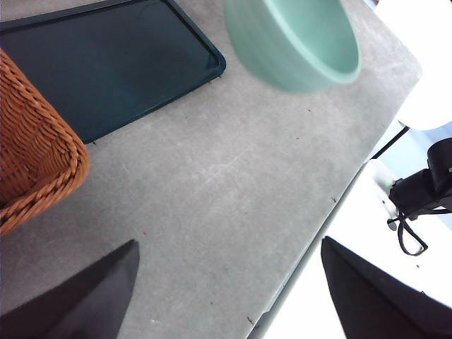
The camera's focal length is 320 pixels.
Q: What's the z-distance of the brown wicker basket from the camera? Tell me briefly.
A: Approximately 11.0 inches.
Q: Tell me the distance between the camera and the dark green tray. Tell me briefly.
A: About 15.2 inches from the camera.
